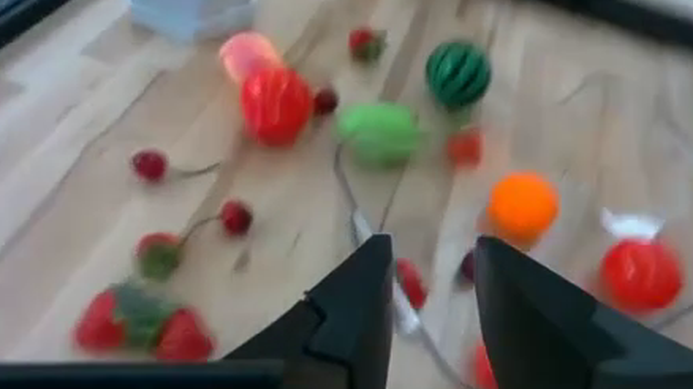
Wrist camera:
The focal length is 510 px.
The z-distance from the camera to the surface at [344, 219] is 393 millimeters.
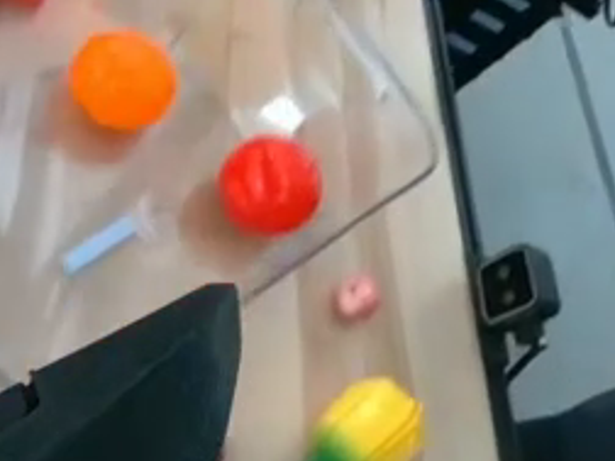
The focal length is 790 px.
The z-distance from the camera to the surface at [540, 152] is 2378 millimeters.
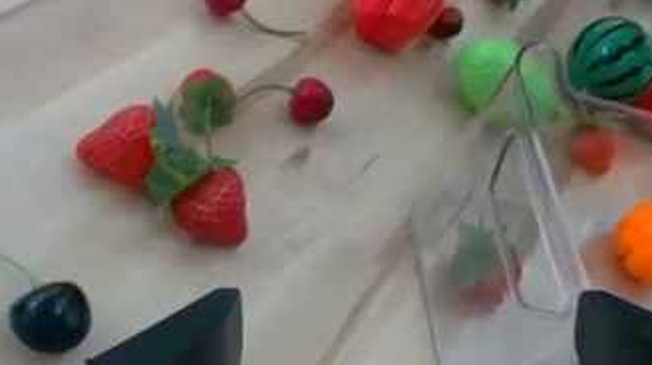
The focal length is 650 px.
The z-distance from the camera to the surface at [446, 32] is 431 millimeters.
